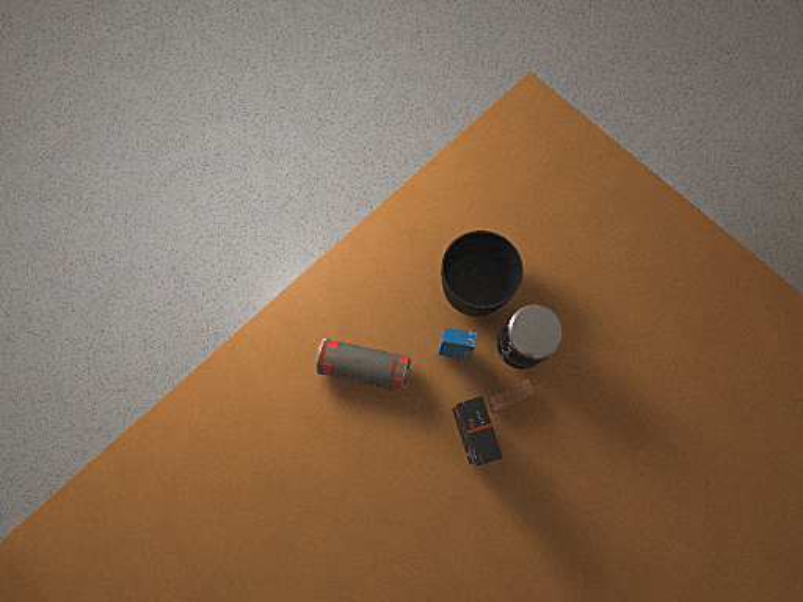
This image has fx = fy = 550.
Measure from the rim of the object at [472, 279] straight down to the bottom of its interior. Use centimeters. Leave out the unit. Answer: 8
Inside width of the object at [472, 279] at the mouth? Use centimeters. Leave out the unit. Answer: 11
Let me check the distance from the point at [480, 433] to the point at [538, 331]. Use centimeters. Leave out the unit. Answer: 16
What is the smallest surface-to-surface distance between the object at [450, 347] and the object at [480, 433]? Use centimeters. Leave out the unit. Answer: 7
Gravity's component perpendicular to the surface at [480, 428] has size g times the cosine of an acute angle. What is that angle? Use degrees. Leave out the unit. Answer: 0
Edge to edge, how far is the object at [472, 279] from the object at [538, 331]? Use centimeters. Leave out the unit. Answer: 2
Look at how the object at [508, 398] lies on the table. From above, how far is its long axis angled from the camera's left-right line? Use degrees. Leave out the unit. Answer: 25
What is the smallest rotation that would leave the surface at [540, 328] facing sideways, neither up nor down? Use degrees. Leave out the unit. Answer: 90
